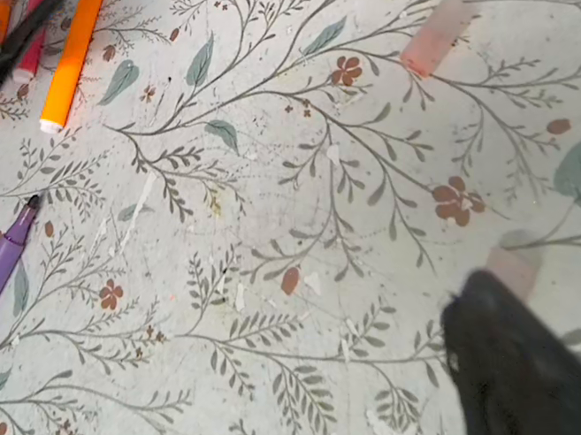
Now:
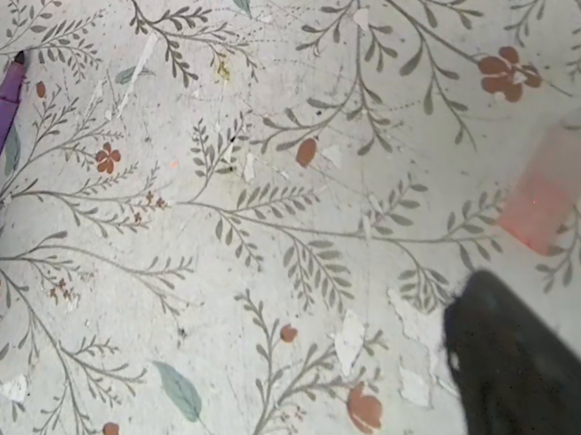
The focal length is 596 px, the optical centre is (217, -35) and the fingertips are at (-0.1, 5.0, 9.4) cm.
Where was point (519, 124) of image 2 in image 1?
[468, 246]
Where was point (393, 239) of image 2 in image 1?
[369, 360]
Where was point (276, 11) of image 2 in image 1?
[260, 149]
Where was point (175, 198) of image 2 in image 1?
[173, 331]
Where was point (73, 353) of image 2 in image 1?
out of view
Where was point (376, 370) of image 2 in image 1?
out of view
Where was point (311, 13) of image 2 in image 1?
[291, 150]
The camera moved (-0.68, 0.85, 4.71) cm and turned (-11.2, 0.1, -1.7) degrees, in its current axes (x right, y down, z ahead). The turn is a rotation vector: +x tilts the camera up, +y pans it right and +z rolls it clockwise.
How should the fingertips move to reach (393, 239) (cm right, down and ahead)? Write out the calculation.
In image 1: (369, 360)
Lens distortion: small
With the camera's turn undone = (369, 360) rotated by (11.2, -0.1, 1.7) degrees = (344, 213)
Shift in x = 344 - 393 = -49 px
Pixels from centre = 344 - 217 = 127 px
Depth = (focal length · move right - pixels from centre · move ahead) / shift = (596 · (-0.68) - 127 · 4.71) / (-49) = (-405.28 - 598.17) / (-49) = -1003.45 / (-49) = 20.5 cm
Right of the camera ≈ 6.1 cm
Down from the camera ≈ 8.8 cm
Offset = (right, down, depth) - fingertips = (6.1, 8.8, 20.5) - (-0.1, 5.0, 9.4) = (6.2, 3.8, 11.1) cm
Between the fingers? no
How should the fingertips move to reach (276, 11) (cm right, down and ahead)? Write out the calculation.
In image 1: (260, 149)
Lens distortion: small
With the camera's turn undone = (260, 149) rotated by (11.2, -0.1, 1.7) degrees = (254, 28)
Shift in x = 254 - 276 = -22 px
Pixels from centre = 254 - 217 = 37 px
Depth = (focal length · move right - pixels from centre · move ahead) / shift = (596 · (-0.68) - 37 · 4.71) / (-22) = (-405.28 - 174.27) / (-22) = -579.55 / (-22) = 26.3 cm
Right of the camera = (x - centre x) · depth / focal length = (276 - 217) · 26.3 / 596 = 2.6 cm
Down from the camera = (y - centre y) · depth / focal length = (11 - (-35)) · 26.3 / 596 = 2.0 cm
Offset = (right, down, depth) - fingertips = (2.6, 2.0, 26.3) - (-0.1, 5.0, 9.4) = (2.7, -3.0, 16.9) cm
Between the fingers? no
